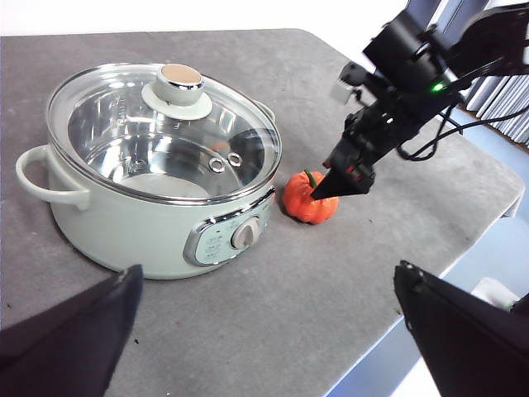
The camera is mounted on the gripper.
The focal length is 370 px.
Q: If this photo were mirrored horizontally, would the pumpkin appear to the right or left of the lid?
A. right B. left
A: B
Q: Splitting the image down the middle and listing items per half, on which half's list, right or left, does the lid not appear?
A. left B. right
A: B
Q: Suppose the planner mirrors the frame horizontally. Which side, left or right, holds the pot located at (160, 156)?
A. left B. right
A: B
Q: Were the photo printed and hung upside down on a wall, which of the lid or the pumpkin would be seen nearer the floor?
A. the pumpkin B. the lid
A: B
